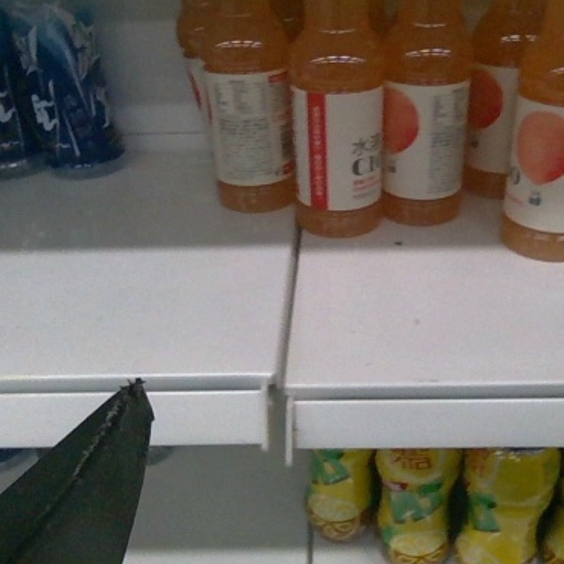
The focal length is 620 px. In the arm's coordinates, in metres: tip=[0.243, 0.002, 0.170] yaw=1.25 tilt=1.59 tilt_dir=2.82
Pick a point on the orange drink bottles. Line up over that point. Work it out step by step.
Orange drink bottles: at (337, 105)
Going straight down, the gripper lands: below the picture
Offset right in the picture ≈ -0.011 m
Offset up in the picture ≈ 0.313 m
Picture right, in the arm's axes = (cos(yaw), sin(yaw)) = (cos(1.25), sin(1.25)) = (0.315, 0.949)
Picture up, in the arm's axes = (-sin(yaw), cos(yaw)) = (-0.949, 0.315)
Move = offset right × picture right + offset up × picture up = -0.011 × (0.315, 0.949) + 0.313 × (-0.949, 0.315) = (-0.301, 0.088) m
New position = tip + move = (0.243, 0.002) + (-0.301, 0.088) = (-0.058, 0.090) m
Distance to move = √((-0.301)² + 0.088²) = 0.314 m
Lined up to begin with (within 0.02 m)? 0.314 ≥ 0.02, so no
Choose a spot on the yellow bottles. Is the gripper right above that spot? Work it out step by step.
Yellow bottles: at (497, 517)
Going straight down, the gripper lands: below the picture
Offset right in the picture ≈ 0.100 m
Offset up in the picture ≈ 0.227 m
Picture right, in the arm's axes = (cos(yaw), sin(yaw)) = (cos(1.25), sin(1.25)) = (0.315, 0.949)
Picture up, in the arm's axes = (-sin(yaw), cos(yaw)) = (-0.949, 0.315)
Move = offset right × picture right + offset up × picture up = 0.100 × (0.315, 0.949) + 0.227 × (-0.949, 0.315) = (-0.184, 0.166) m
New position = tip + move = (0.243, 0.002) + (-0.184, 0.166) = (0.059, 0.168) m
Distance to move = √((-0.184)² + 0.166²) = 0.248 m
Lined up (within 0.02 m)? 0.248 ≥ 0.02, so no
